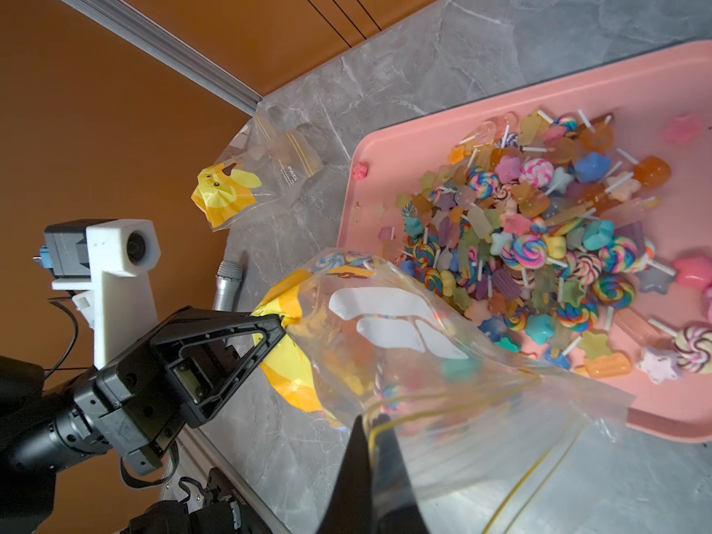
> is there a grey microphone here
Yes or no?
Yes
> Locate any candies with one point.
<555, 240>
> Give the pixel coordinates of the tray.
<694, 406>
